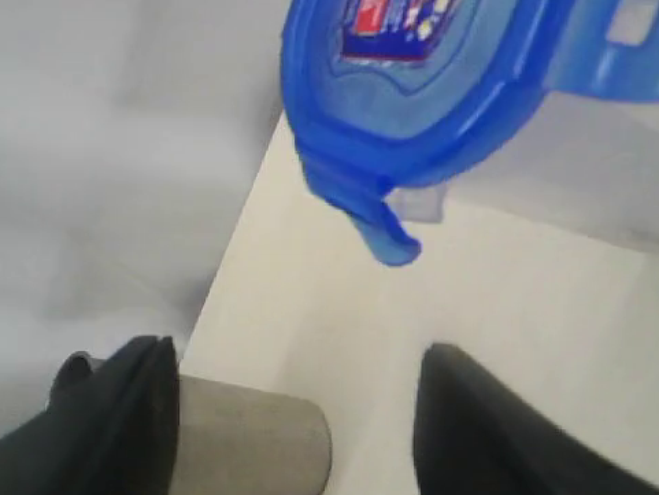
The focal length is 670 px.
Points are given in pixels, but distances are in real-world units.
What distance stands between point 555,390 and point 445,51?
21.5cm

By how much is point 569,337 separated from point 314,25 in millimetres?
198

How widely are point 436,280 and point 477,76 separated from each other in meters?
0.26

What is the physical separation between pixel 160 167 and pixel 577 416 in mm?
347

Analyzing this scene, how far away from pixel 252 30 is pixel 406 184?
409mm

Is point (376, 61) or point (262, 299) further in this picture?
point (262, 299)

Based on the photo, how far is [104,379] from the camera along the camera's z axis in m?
0.10

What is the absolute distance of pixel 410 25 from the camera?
0.12 m

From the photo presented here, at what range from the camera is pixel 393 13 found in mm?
129

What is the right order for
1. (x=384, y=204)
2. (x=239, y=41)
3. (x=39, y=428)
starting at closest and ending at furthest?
(x=39, y=428)
(x=384, y=204)
(x=239, y=41)

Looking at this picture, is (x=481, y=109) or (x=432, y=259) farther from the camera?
(x=432, y=259)

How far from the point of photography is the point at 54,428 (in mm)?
84

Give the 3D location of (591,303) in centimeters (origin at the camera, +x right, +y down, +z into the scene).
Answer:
(10.8, 2.3, 28.7)

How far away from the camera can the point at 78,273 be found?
513 mm

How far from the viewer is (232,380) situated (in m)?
0.52

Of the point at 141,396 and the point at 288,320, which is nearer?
the point at 141,396

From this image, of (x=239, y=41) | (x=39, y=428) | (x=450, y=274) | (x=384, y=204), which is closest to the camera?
(x=39, y=428)

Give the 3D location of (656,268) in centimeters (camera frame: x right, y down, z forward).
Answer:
(12.6, 0.8, 26.8)

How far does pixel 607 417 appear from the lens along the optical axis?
0.895 ft

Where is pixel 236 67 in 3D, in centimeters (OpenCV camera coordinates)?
(-7.0, -13.4, 50.2)

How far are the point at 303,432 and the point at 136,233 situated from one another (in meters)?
0.23

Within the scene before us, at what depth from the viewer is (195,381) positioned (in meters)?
0.37

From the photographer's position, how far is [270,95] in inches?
20.66
